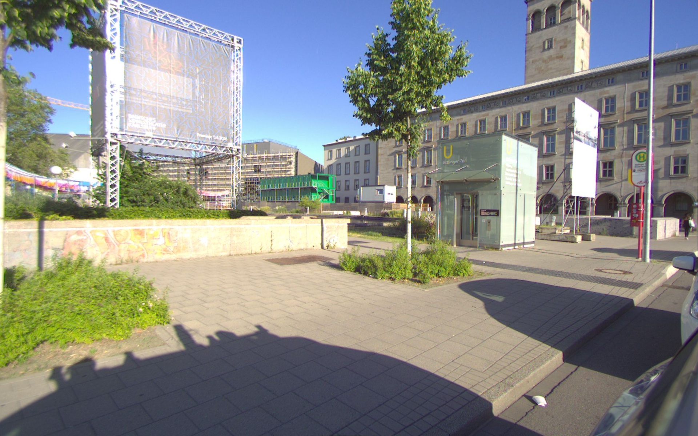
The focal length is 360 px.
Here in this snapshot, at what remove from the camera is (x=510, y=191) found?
13611 millimetres

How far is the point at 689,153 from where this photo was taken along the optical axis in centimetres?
4219

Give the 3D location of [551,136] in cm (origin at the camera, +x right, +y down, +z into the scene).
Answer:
(3224, -1160, 5625)

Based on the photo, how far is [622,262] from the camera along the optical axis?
10282 mm

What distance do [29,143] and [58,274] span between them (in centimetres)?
6996

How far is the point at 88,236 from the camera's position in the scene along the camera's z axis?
7411 millimetres

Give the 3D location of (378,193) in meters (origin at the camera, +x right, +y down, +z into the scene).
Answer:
(5.99, -3.53, 63.79)

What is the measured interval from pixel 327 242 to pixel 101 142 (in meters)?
10.4

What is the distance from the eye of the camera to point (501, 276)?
7861 millimetres

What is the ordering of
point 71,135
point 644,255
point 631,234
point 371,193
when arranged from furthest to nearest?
1. point 371,193
2. point 631,234
3. point 71,135
4. point 644,255

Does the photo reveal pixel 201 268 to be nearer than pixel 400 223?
Yes

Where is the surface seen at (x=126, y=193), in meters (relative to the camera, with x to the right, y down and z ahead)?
(-8.99, -0.82, 14.87)

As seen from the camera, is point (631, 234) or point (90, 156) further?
point (631, 234)

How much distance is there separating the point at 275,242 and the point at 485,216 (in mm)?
8153

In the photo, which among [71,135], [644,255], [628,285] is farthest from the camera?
[71,135]

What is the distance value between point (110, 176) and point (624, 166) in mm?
55864

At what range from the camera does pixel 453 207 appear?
14.8 m

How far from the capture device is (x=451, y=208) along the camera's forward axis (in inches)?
583

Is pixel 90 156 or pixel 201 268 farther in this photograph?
pixel 90 156

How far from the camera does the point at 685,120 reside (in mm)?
46658

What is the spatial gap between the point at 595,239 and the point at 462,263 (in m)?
14.9

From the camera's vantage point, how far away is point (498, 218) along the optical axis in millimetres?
13373

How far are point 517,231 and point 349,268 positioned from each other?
356 inches
